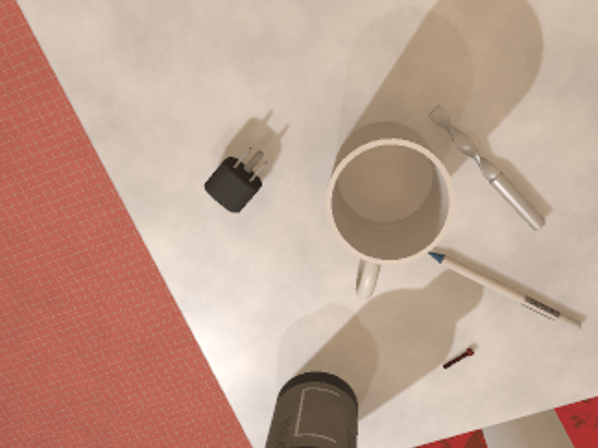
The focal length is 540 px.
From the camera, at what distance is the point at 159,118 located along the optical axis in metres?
0.379

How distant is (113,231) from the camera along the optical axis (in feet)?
3.656

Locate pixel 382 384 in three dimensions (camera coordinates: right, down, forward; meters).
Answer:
(0.067, 0.128, 0.418)

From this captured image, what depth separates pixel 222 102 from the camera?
372 millimetres

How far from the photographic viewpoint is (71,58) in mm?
375

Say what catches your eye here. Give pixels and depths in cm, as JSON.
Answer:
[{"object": "pen", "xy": [506, 292], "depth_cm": 37.7}, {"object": "charger", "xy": [235, 181], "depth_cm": 35.2}, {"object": "mug", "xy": [388, 200], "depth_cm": 37.2}]

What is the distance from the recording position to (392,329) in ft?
1.324

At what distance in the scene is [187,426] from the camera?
1.232 metres

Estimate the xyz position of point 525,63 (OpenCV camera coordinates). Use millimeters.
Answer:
(144, -100, 342)

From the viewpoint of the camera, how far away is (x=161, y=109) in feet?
1.239

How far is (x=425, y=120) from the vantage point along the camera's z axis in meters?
0.359
